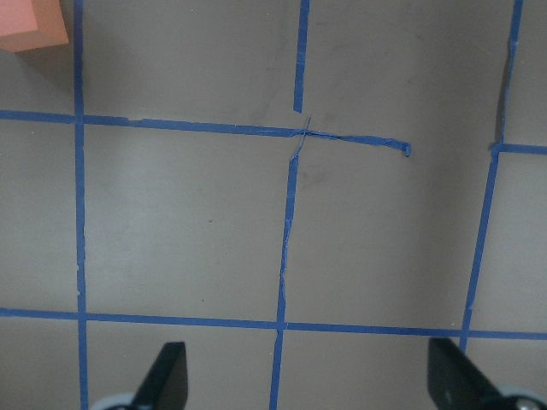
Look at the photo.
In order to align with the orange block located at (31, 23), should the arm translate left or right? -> left
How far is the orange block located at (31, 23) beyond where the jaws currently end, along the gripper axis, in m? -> Still 0.231 m.
